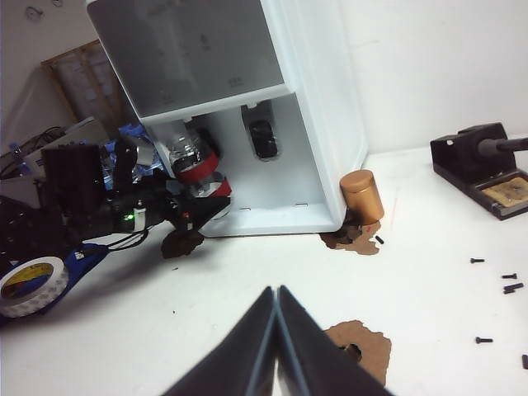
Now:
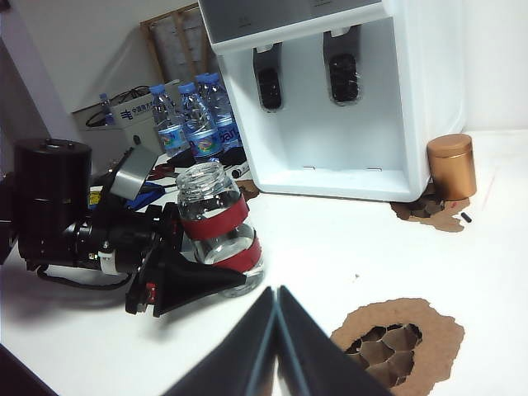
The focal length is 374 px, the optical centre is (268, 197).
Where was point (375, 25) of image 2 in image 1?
[282, 99]
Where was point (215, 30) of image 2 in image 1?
[141, 107]
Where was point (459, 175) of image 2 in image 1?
[368, 204]
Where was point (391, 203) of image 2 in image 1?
[320, 234]
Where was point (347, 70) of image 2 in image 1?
[265, 133]
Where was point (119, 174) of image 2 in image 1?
moved
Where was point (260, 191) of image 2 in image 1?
[204, 237]
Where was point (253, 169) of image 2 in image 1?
hidden
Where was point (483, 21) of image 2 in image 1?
[367, 67]
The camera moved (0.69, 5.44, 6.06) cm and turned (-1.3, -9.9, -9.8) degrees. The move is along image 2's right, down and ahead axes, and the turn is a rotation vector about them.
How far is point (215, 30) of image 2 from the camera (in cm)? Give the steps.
Same point in image 1: (141, 107)
Lens distortion: small
Without the rotation = (141, 107) rotated by (1.3, 9.9, 9.8) degrees = (226, 87)
Shift in y = 87 - 30 = 57 px
Pixels from centre = 87 - 197 = -110 px
Depth = (focal length * move down - pixels from centre * move ahead) / shift = (374 * 5.44 - (-110) * 6.06) / 57 = (2034.56 - (-666.6)) / 57 = 2701.16 / 57 = 47.4 cm
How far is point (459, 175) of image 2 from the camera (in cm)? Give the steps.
Same point in image 1: (368, 204)
Lens distortion: small
Without the rotation = (368, 204) rotated by (1.3, 9.9, 9.8) degrees = (439, 219)
Shift in y = 219 - 175 = 44 px
Pixels from centre = 219 - 197 = 22 px
Depth = (focal length * move down - pixels from centre * move ahead) / shift = (374 * 5.44 - 22 * 6.06) / 44 = (2034.56 - 133.32) / 44 = 1901.24 / 44 = 43.2 cm
